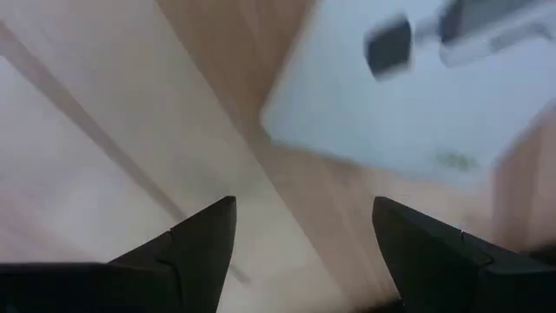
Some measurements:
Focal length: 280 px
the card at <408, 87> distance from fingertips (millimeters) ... 55
